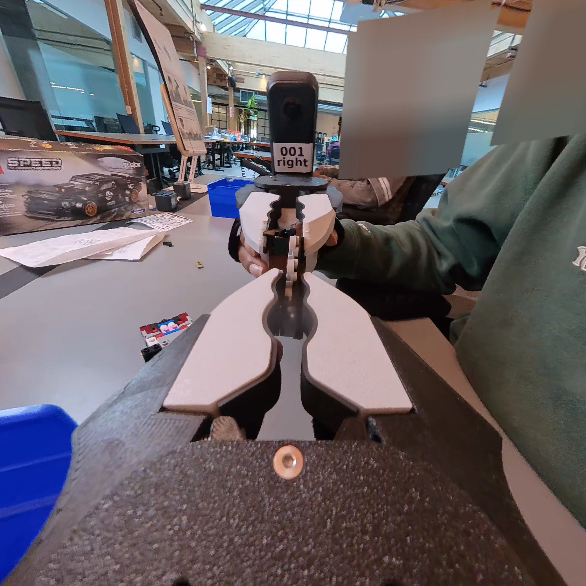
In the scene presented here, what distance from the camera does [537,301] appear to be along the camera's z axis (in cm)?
21.7

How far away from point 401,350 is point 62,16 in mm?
7218

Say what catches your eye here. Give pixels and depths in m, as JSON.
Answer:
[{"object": "grey table", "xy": [95, 304], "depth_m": 0.309}, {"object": "toy-car box", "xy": [70, 187], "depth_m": 0.476}, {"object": "small brick assembly", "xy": [290, 257], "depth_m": 0.130}]

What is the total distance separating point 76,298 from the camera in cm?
31.5

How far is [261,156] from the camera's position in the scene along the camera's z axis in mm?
2863

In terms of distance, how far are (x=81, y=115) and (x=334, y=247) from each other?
660.5 centimetres

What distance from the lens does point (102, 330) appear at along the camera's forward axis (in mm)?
271

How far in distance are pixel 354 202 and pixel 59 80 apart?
20.567 feet

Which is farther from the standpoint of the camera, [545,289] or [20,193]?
[20,193]

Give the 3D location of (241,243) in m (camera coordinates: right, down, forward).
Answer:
(-0.052, -0.051, 0.251)

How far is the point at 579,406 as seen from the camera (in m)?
0.173

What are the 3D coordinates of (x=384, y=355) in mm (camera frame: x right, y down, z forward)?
(29, 20, 78)

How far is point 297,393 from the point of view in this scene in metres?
0.231

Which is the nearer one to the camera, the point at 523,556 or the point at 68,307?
the point at 523,556

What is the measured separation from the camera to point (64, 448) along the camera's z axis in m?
0.102

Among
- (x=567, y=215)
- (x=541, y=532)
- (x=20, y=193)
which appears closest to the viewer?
(x=541, y=532)

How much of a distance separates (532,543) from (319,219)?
0.525ft

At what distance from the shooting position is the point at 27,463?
0.099m
